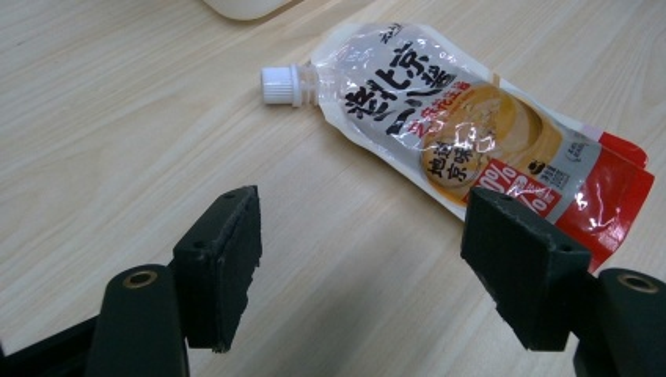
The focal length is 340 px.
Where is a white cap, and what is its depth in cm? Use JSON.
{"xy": [280, 82], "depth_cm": 16.3}
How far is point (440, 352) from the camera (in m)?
0.130
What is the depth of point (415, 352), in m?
0.130
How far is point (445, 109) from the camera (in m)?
0.161
